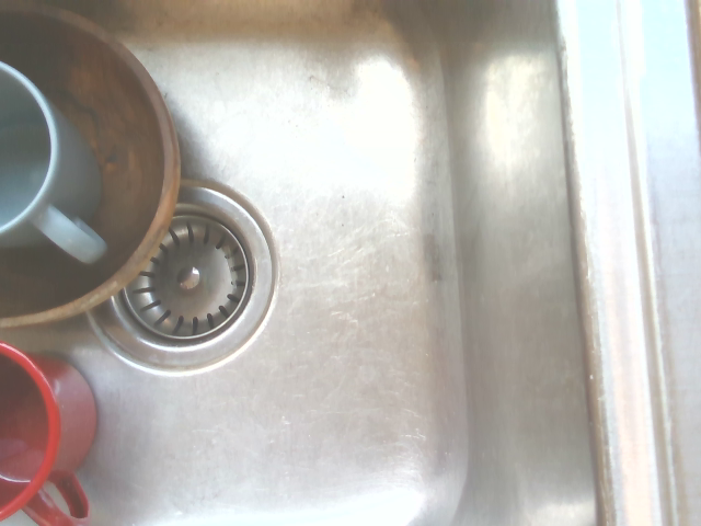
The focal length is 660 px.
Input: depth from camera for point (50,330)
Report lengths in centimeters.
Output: Estimated at 38.4 centimeters.
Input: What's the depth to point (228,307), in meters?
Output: The camera is 0.391 meters from point (228,307).
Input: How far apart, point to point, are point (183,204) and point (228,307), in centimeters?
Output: Estimated: 6.6 centimeters.
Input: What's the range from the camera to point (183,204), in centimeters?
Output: I'd estimate 39.0 centimeters.
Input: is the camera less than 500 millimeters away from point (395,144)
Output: yes
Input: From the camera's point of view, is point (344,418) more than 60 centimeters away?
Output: no
